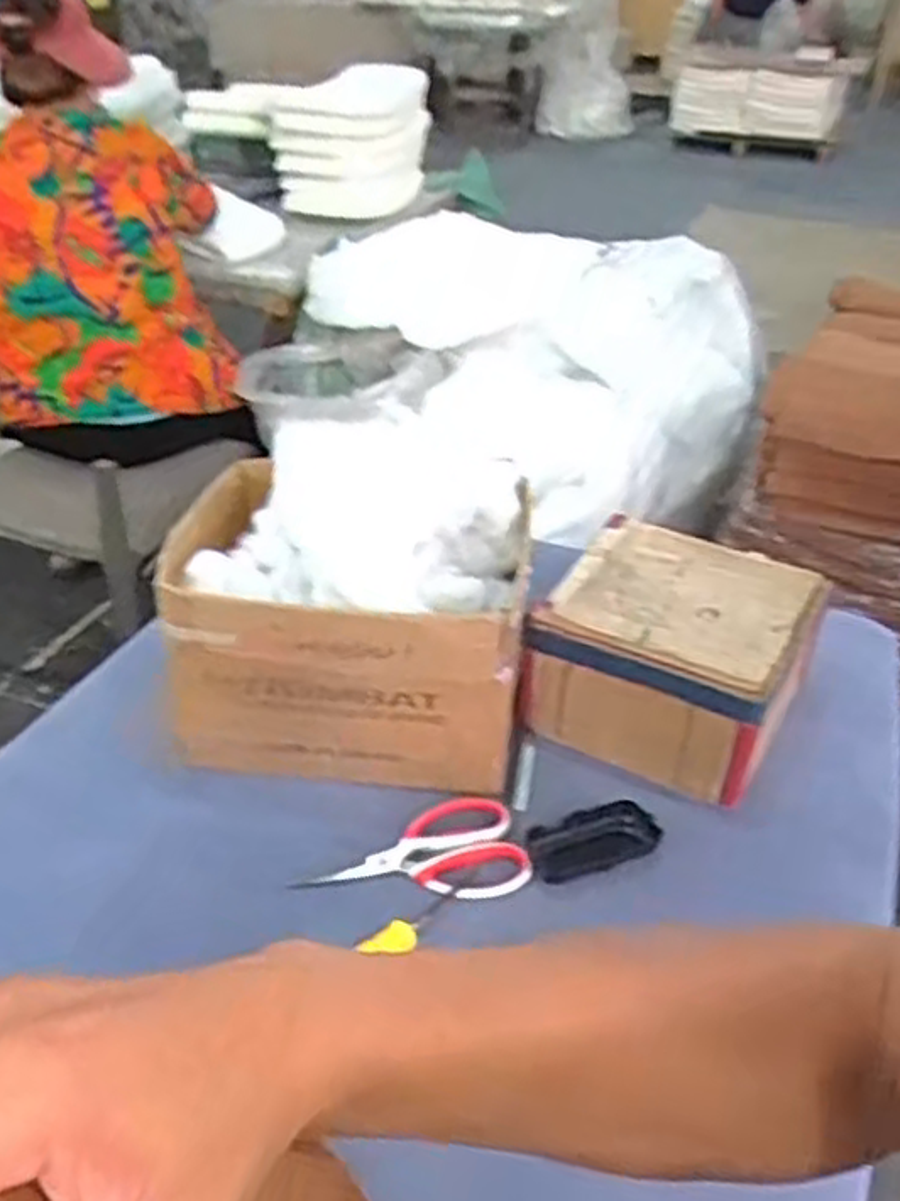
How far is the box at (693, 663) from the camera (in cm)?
100.2
